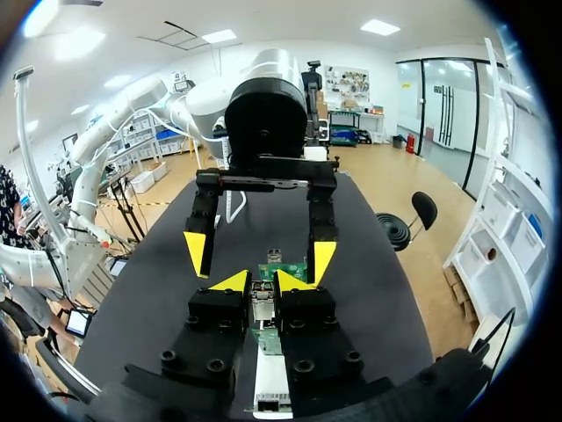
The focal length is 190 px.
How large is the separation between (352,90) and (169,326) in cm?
439.4

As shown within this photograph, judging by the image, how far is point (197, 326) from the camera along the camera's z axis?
0.062 m

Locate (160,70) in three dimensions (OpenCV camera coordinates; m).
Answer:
(-2.539, -3.137, 2.913)

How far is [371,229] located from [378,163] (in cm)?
277.9

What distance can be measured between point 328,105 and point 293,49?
1.409 m

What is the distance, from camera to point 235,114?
129 mm

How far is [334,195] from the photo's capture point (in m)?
0.577

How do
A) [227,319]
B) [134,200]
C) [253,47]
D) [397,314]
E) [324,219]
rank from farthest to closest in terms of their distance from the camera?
[253,47]
[134,200]
[397,314]
[324,219]
[227,319]

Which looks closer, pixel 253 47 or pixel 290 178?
pixel 290 178

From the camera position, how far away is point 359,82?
2995 millimetres

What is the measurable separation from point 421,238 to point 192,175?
322.9cm

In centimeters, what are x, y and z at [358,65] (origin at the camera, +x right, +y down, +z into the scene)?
(191.3, -297.3, 276.7)

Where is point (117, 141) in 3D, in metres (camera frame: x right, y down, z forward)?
(-3.711, -1.562, 3.201)

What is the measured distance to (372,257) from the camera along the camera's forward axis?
0.353 meters

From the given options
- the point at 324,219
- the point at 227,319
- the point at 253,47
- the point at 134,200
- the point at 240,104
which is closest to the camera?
the point at 227,319

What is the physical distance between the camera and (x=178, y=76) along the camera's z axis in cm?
306.1

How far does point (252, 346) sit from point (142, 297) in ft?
0.844

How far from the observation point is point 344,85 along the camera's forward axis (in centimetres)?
308.7

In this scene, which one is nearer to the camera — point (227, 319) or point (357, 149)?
point (227, 319)

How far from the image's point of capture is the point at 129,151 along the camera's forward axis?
238.7cm

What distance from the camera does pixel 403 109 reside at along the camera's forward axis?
10.169ft

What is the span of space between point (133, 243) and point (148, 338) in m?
1.790
